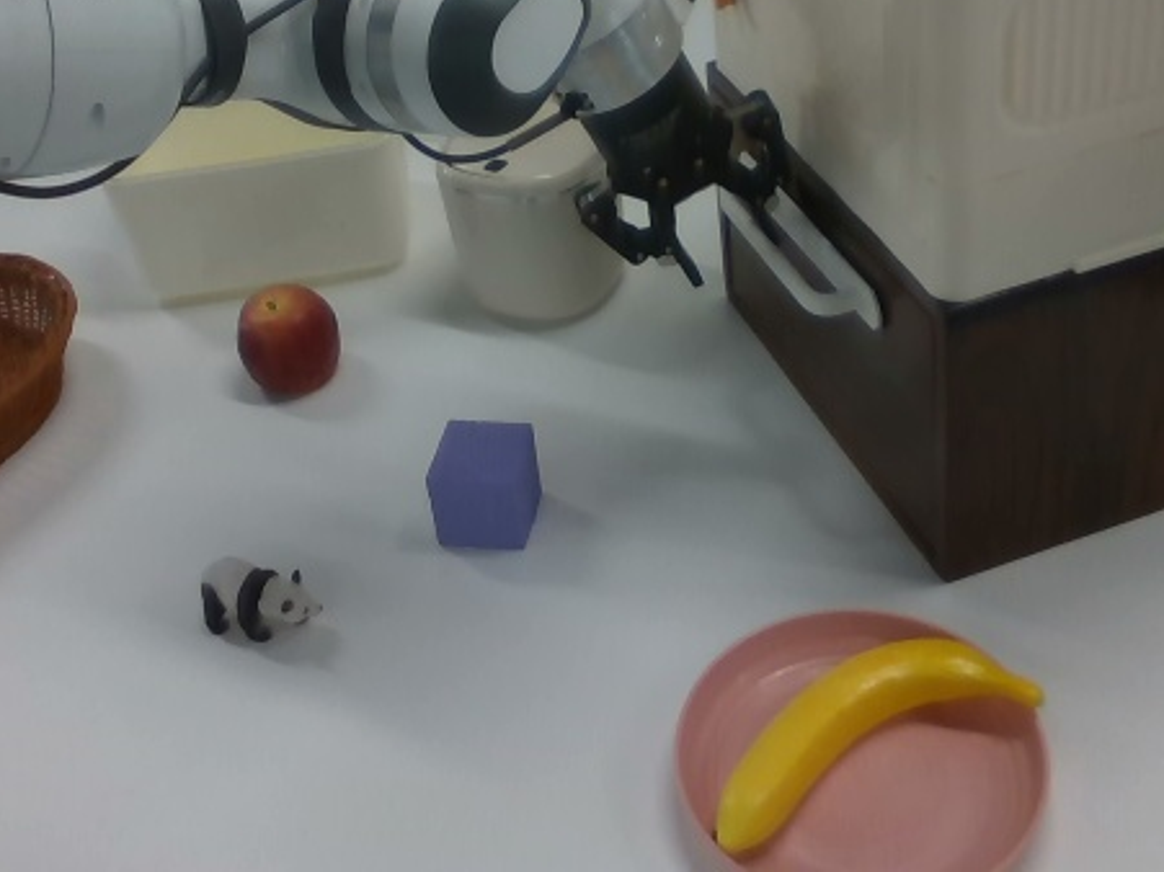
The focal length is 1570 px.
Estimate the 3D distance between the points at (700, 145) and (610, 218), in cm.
7.2
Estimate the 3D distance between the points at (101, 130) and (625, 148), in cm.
36.9
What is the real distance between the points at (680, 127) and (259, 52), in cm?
24.9
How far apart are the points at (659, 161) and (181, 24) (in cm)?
35.0
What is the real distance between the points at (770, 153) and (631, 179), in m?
0.089
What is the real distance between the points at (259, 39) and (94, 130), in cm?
21.0
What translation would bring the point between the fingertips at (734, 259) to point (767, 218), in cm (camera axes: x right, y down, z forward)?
1.9, -2.7, -2.4
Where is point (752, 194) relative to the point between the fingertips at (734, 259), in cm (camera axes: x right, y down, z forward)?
0.7, -4.1, -4.6
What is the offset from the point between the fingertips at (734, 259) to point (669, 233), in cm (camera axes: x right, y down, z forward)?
-4.5, -1.7, -4.1
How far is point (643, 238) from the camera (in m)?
1.006
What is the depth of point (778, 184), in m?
0.985
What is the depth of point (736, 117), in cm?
96.0
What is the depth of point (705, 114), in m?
0.932
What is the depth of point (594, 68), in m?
0.869
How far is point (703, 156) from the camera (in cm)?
95.5
